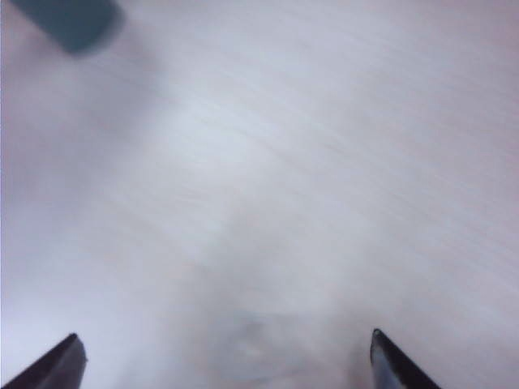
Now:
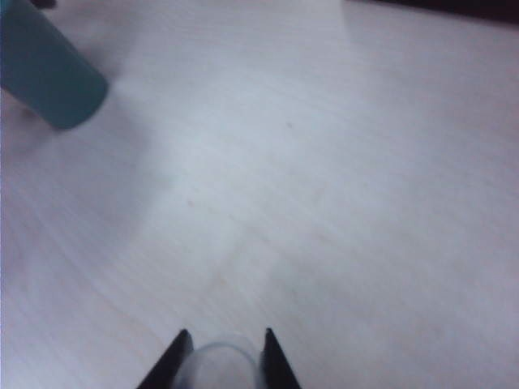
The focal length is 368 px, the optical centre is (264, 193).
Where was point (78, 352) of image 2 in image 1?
[94, 254]
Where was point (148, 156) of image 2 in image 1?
[163, 79]
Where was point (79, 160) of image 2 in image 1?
[94, 84]
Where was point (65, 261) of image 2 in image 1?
[81, 175]
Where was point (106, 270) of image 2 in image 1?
[121, 182]
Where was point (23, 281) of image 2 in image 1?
[39, 194]
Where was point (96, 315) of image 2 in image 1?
[112, 222]
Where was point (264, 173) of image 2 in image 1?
[277, 92]
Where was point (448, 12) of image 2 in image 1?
out of view
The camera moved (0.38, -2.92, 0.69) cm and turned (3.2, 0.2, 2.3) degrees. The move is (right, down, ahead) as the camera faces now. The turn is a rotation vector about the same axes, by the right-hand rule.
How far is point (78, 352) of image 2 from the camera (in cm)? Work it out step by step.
In image 1: (94, 254)
Lens distortion: small
With the camera's turn undone = (94, 254) rotated by (-3.2, -0.2, -2.3) degrees = (94, 282)
Disparity in y = 282 - 352 = -70 px
Pixels from centre = 282 - 193 = 89 px
Depth = (focal length * move down - pixels from centre * move ahead) / disparity = (368 * (-2.92) - 89 * 0.69) / (-70) = (-1074.56 - 61.41) / (-70) = -1135.97 / (-70) = 16.2 cm
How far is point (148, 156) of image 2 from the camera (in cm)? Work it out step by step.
In image 1: (163, 79)
Lens distortion: small
With the camera's turn undone = (163, 79) rotated by (-3.2, -0.2, -2.3) degrees = (159, 105)
Disparity in y = 105 - 156 = -51 px
Pixels from centre = 105 - 193 = -88 px
Depth = (focal length * move down - pixels from centre * move ahead) / disparity = (368 * (-2.92) - (-88) * 0.69) / (-51) = (-1074.56 - (-60.72)) / (-51) = -1013.84 / (-51) = 19.9 cm
